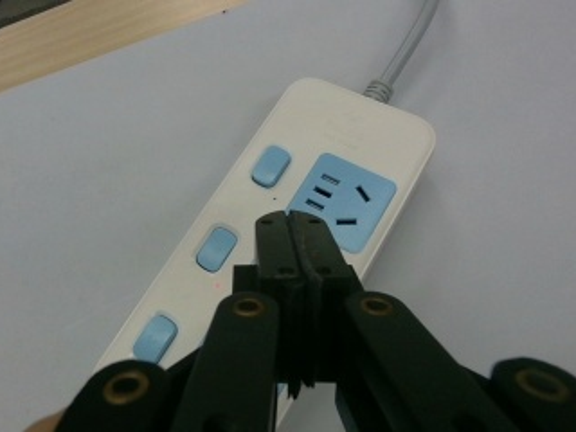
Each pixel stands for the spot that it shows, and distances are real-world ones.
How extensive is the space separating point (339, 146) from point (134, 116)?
0.130 m

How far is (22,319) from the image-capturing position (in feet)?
0.604

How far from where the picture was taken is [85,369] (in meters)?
0.172

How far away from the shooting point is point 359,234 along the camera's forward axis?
15.2 cm

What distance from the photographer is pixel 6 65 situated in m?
0.284

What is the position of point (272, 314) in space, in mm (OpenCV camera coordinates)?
(-3, 17, 68)

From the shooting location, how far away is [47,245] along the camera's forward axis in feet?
0.650

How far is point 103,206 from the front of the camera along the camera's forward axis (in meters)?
0.203

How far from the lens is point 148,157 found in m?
0.212

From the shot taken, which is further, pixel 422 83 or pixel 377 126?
pixel 422 83

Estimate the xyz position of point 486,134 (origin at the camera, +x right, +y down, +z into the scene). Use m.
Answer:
(0.094, -0.039, 0.194)

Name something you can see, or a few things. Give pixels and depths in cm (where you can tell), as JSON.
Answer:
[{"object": "white power strip", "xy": [254, 213]}, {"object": "blue switch", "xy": [218, 249], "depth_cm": 15.6}]

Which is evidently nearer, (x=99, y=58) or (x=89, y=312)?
(x=89, y=312)

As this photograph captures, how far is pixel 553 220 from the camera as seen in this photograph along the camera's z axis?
0.176 metres

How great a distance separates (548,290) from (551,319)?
0.037ft

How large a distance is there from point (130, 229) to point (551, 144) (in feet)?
0.676

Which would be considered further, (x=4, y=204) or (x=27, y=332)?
(x=4, y=204)

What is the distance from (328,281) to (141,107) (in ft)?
0.632
